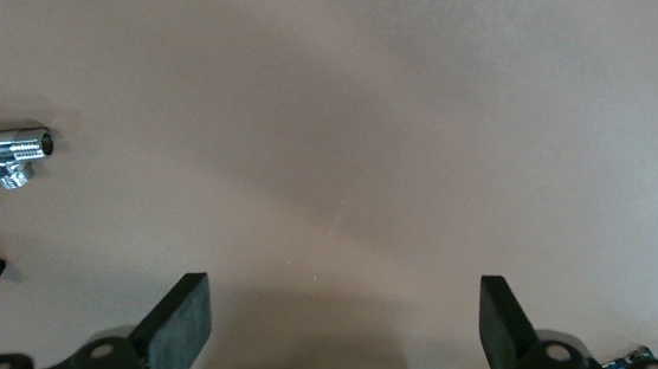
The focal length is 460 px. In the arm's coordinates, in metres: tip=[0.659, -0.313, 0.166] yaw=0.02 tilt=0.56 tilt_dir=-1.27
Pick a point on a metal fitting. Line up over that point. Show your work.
Metal fitting: at (15, 148)
Where the gripper would land: (309, 72)
Gap right in the picture ≈ -0.183 m
Gap up in the picture ≈ -0.022 m
Picture right, in the arm's axes = (cos(yaw), sin(yaw)) = (cos(0.02), sin(0.02)) = (1.000, 0.020)
Picture up, in the arm's axes = (-sin(yaw), cos(yaw)) = (-0.020, 1.000)
Move = gap right × picture right + gap up × picture up = -0.183 × (1.000, 0.020) + (-0.022) × (-0.020, 1.000) = (-0.183, -0.026) m
Target = tip + move = (0.659, -0.313) + (-0.183, -0.026) = (0.476, -0.339) m
Length of the move = √((-0.183)² + (-0.026)²) = 0.185 m
Lined up to begin with (within 0.02 m)? 0.185 ≥ 0.02, so no
